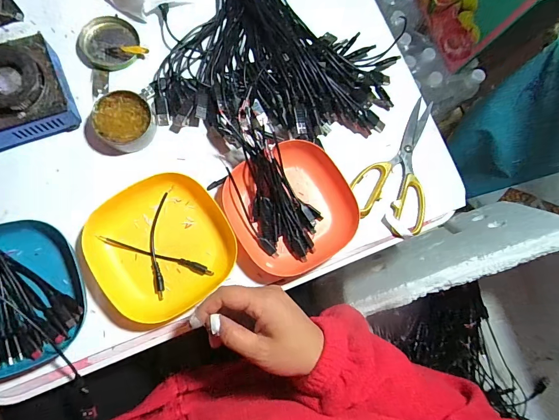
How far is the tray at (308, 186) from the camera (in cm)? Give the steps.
Edges: (243, 160), (300, 275)
Physical size parallel to the image plane ~ 14.8 cm
Size in pixels = sqrt((300 - 243)**2 + (275 - 160)**2) = 128 px
Focal length ~ 350 px
Depth = focal length * physical size / size in pixels = 350 * 14.8 / 128 = 40.5 cm
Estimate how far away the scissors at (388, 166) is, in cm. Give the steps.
Edges: (420, 97), (410, 236)
Physical size parallel to the image plane ~ 17.8 cm
Size in pixels = sqrt((420 - 410)**2 + (236 - 97)**2) = 139 px
Depth = focal length * physical size / size in pixels = 350 * 17.8 / 139 = 44.8 cm
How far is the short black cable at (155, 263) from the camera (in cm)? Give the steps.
Edges: (163, 194), (160, 300)
Physical size parallel to the image plane ~ 11.7 cm
Size in pixels = sqrt((163 - 160)**2 + (300 - 194)**2) = 106 px
Depth = focal length * physical size / size in pixels = 350 * 11.7 / 106 = 38.6 cm
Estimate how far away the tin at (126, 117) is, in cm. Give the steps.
Edges: (90, 121), (155, 121)
Physical size parallel to the image plane ~ 7.5 cm
Size in pixels = 155 - 90 = 65 px
Depth = focal length * physical size / size in pixels = 350 * 7.5 / 65 = 40.4 cm
